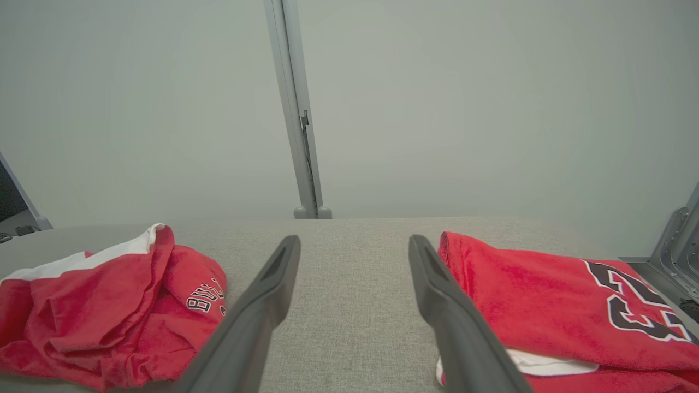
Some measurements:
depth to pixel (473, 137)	0.656 m
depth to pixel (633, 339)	0.188 m
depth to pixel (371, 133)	0.681 m
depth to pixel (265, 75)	0.647 m
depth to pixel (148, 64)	0.658 m
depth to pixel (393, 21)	0.564 m
